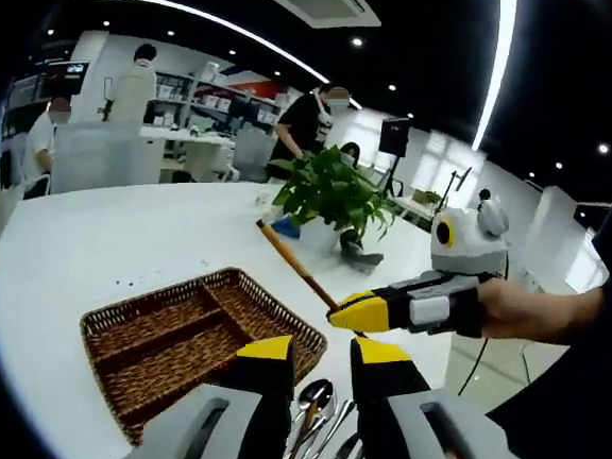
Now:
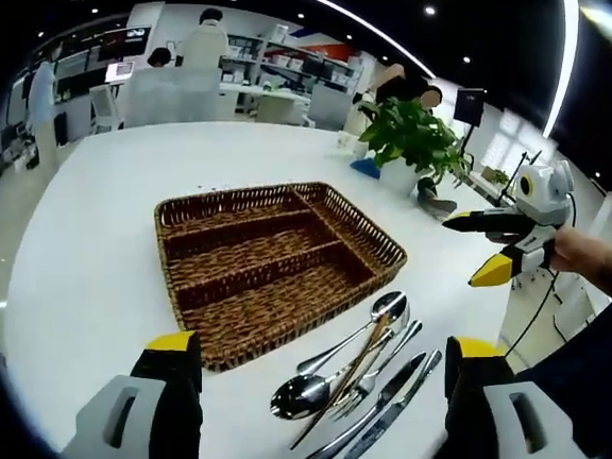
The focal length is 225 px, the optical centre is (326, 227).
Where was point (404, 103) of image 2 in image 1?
[320, 155]
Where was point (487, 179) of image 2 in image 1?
[418, 201]
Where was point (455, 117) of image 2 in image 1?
[380, 149]
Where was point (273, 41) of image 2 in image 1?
[203, 81]
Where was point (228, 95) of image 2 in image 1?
[156, 143]
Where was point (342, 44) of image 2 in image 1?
[270, 80]
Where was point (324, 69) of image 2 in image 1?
[251, 108]
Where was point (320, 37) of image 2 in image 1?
[248, 75]
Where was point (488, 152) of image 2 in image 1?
[417, 175]
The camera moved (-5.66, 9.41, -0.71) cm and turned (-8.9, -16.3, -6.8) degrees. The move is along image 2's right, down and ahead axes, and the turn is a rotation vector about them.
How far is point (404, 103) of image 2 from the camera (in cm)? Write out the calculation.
Same point in image 1: (320, 155)
Lens distortion: too large to triangulate
Depth by eye ≈ 61.5 cm
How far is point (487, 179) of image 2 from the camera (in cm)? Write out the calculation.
Same point in image 1: (418, 201)
Lens distortion: too large to triangulate
Depth by eye ≈ 318.1 cm
